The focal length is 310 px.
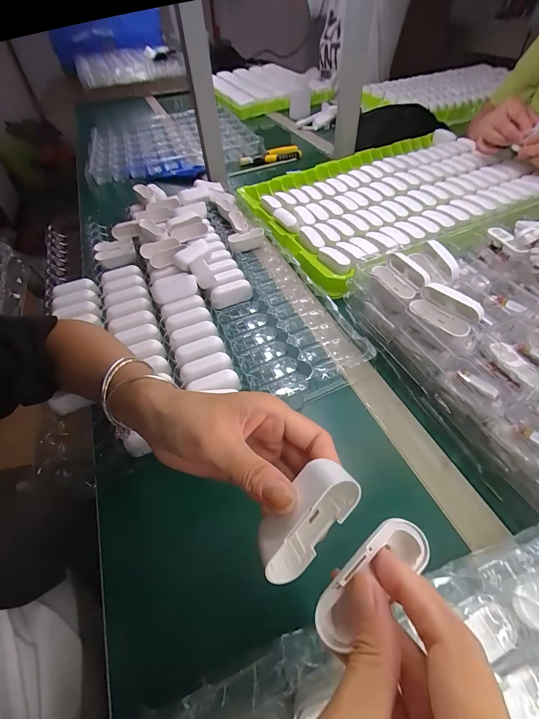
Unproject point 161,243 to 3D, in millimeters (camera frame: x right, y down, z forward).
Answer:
(-179, -192, 522)

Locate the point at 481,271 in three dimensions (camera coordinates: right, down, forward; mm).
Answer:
(272, -113, 404)

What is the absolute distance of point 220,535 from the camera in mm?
294

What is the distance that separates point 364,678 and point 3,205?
9.228 feet

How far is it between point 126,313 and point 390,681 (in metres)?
0.459

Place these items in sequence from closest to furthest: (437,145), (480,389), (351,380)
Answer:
(480,389), (351,380), (437,145)

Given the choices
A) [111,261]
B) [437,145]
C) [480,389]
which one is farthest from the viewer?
[437,145]

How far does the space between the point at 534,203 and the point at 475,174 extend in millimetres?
246

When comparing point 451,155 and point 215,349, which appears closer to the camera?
point 215,349

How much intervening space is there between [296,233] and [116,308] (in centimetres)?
32.7

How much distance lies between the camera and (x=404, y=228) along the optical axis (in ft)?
1.762

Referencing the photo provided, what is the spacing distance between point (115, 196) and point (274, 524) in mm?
917

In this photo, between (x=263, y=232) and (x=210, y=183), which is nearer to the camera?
(x=263, y=232)

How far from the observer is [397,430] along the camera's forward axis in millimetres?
346

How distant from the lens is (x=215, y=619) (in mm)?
262

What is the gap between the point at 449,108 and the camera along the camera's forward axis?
924 mm

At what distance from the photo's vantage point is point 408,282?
371 mm

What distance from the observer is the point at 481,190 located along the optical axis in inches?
22.65

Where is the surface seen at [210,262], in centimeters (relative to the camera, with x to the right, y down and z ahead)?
(-9.6, -15.7, 50.8)

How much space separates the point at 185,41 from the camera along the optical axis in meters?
0.549

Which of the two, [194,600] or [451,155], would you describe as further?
[451,155]

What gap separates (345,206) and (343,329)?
0.303 m

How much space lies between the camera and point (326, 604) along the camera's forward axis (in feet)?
0.490
